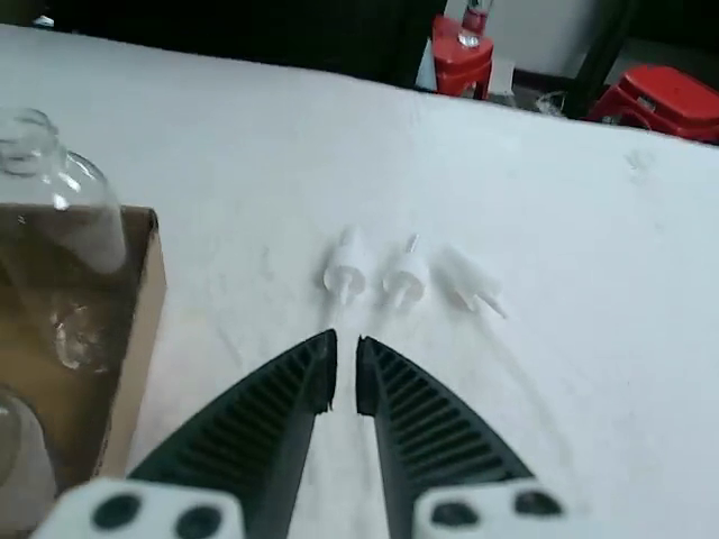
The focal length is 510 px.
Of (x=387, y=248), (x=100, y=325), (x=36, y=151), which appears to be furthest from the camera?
(x=387, y=248)

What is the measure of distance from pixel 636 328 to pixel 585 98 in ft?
5.349

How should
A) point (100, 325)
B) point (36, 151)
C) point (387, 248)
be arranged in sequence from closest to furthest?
point (36, 151) → point (100, 325) → point (387, 248)

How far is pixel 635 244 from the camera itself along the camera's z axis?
0.362 m

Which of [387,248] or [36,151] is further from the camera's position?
[387,248]

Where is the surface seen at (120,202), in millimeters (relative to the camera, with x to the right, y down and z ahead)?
(-142, -39, 293)

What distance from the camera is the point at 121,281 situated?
0.704 ft

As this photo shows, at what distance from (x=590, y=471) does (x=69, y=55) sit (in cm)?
43.9

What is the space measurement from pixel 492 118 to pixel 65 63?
1.107 ft

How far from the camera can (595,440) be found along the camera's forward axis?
252 mm

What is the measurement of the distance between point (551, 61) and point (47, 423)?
6.497 feet

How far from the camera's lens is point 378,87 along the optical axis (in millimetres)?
437

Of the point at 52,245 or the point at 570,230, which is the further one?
the point at 570,230

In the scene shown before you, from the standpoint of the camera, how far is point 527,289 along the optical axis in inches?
12.24

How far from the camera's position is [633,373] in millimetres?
284

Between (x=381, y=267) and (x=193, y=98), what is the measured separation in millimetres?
200

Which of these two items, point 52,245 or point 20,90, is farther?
point 20,90

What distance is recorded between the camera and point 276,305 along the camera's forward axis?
26.8cm

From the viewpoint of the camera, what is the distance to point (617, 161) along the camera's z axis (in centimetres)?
43.4

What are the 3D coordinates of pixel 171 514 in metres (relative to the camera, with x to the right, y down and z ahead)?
(-0.028, 0.035, 0.072)

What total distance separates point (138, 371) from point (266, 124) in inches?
8.65

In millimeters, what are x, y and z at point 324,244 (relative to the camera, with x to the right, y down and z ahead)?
(-26, -15, 303)

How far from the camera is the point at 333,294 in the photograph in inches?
11.02
